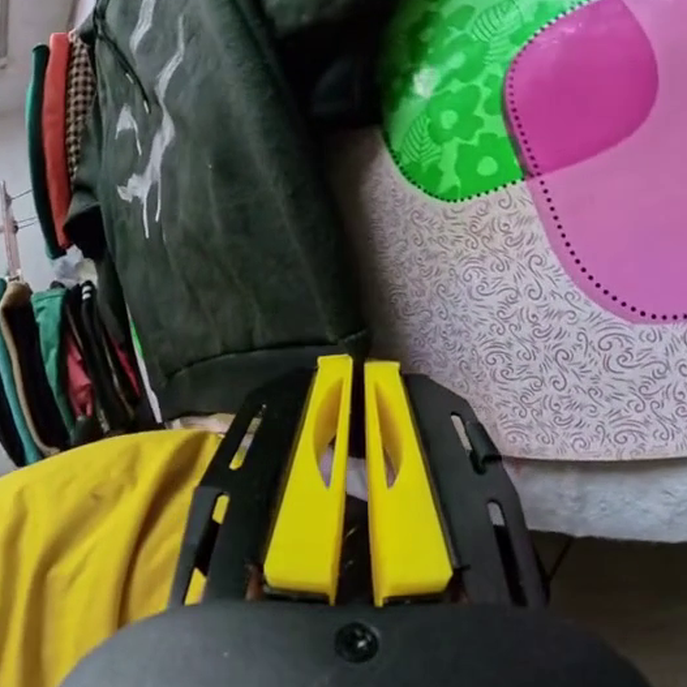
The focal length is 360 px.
Prompt: Could you estimate how far point (506,110) is from the camera? Roughly is fine.
Response: 5 in

Prompt: Judging from the image, how far is point (316,545) from point (519,378)? Roughly is fine.
Response: 5 in

Prompt: Which one is more in the foreground, point (519,378) or point (316,545)?
Response: point (316,545)

Prompt: Is the distance from the camera to point (325,536) smaller than the distance from the camera to point (571,63)? Write 1 for yes and 0 for no.
Response: 1

Prompt: In this image, which is closer: point (553,493) or point (200,394)?
Response: point (553,493)

